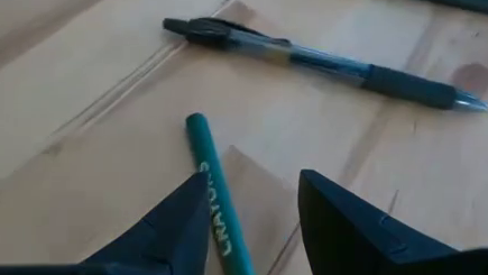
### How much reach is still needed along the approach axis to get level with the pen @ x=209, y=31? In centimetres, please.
7.3 cm ahead.

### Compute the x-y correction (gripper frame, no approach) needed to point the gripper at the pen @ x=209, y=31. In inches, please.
Go 0.6 in to the left and 1.5 in up.

